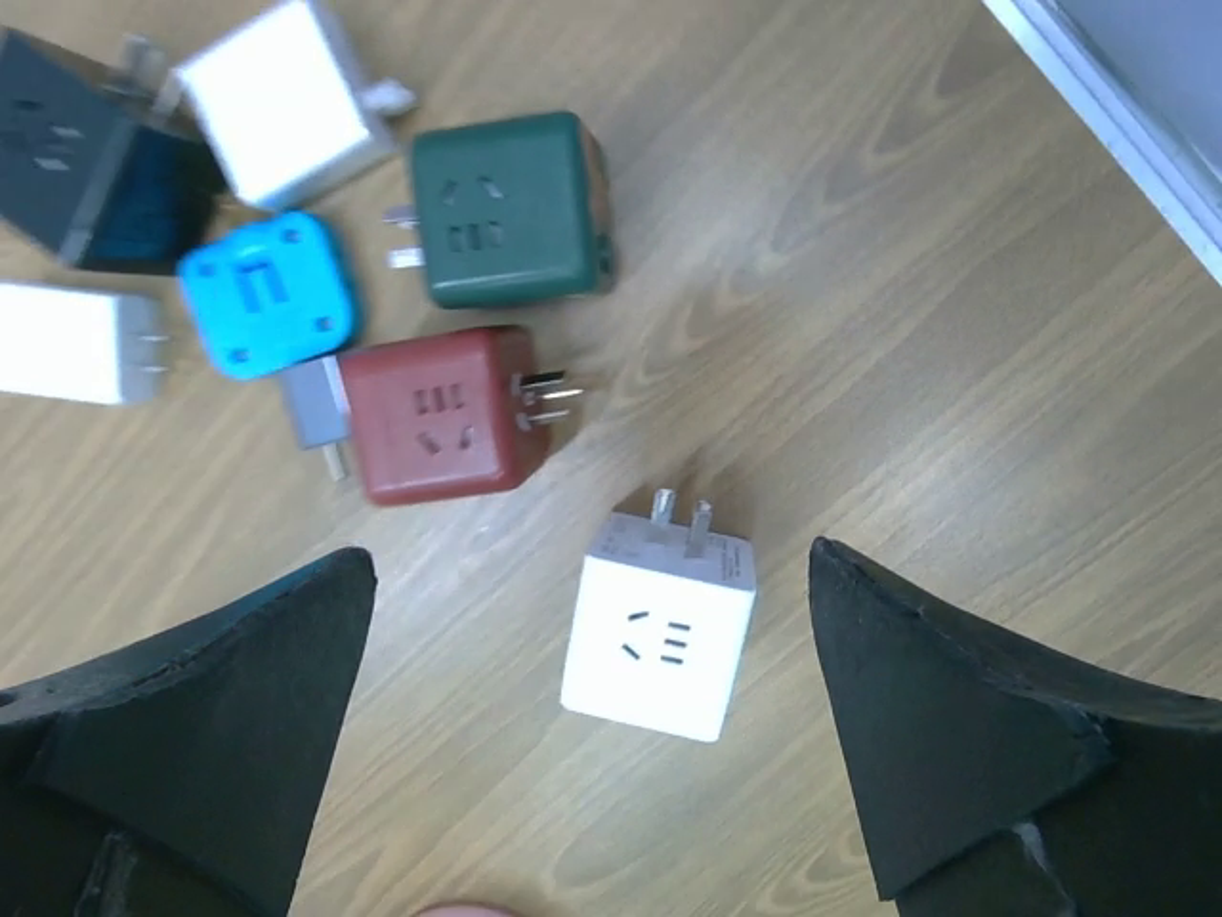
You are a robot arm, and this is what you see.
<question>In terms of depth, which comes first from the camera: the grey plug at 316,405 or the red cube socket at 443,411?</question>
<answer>Should be the red cube socket.</answer>
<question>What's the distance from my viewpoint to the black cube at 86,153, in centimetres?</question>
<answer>Roughly 25.7 centimetres from the viewpoint.</answer>
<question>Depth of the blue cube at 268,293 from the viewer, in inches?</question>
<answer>Somewhere near 11.9 inches.</answer>
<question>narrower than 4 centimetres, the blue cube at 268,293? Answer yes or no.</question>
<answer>No</answer>
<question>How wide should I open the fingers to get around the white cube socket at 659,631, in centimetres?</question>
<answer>About 5.9 centimetres, judging by the image.</answer>
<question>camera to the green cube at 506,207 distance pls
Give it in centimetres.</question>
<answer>Around 24.3 centimetres.</answer>
